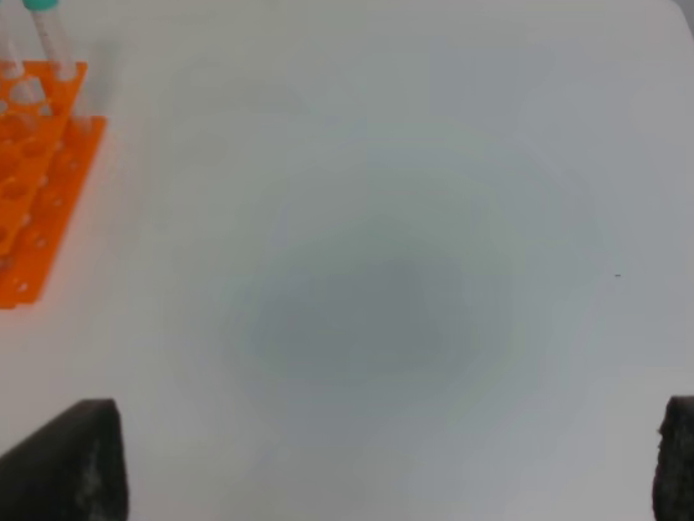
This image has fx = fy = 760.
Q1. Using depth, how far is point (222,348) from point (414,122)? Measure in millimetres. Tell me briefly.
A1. I'd say 226mm.

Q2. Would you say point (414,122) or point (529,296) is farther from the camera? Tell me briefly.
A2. I think point (414,122).

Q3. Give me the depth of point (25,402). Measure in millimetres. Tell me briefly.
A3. Around 384mm.

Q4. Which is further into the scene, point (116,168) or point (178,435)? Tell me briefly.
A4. Point (116,168) is farther.

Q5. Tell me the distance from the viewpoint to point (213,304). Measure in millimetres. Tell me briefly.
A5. Roughly 425mm from the viewpoint.

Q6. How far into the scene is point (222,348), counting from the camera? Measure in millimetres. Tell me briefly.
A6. Point (222,348) sits about 405mm away.

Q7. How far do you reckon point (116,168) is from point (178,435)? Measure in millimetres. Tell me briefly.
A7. Approximately 207mm.

